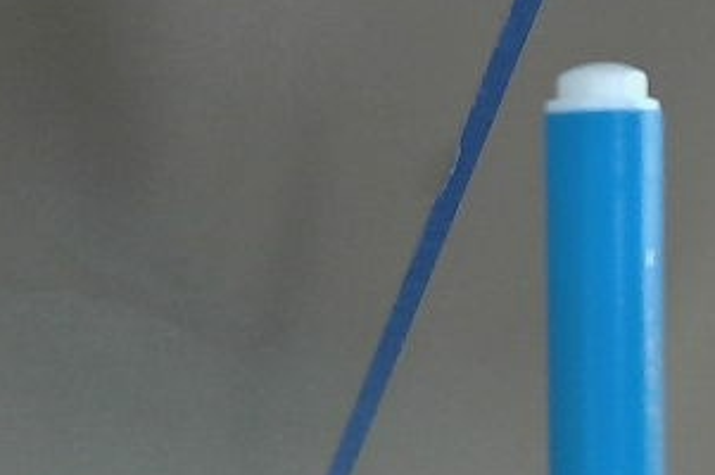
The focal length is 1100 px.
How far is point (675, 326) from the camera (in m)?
0.462
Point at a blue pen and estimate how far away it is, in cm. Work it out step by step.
Pixel: (602, 115)
Endpoints: (549, 398), (661, 397)
Apparent size = sqrt((661 - 549)^2 + (398 - 397)^2) = 112 px
Physical size: about 1.3 cm
Distance from the camera = focal length * physical size / apparent size = 1100 * 1.3 / 112 = 12.8 cm
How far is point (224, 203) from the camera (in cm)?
40.4
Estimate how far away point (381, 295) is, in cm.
43.3
